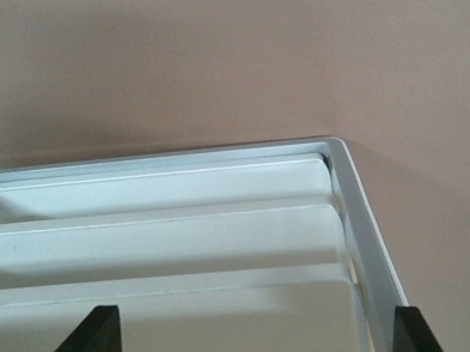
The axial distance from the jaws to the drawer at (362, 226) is 55 millimetres.
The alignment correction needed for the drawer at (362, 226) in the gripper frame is 46 millimetres to the right and 26 millimetres up.
